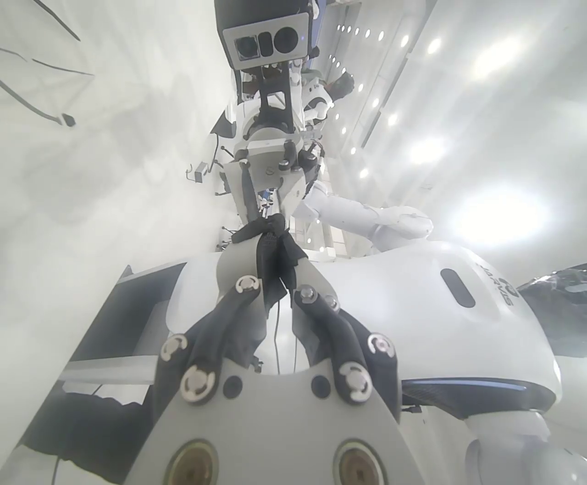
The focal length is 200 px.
Does the spot at column 438, row 25 fall at a range of less than 220 cm from the camera? True or false?
Answer: False
Pick the nearer of the spot at column 501, row 40 and the spot at column 126, row 25.
Answer: The spot at column 126, row 25
Report the point-to-point distance between the spot at column 250, row 272 and the spot at column 498, row 225. Answer in centimetres. Round it.
Answer: Around 489 cm
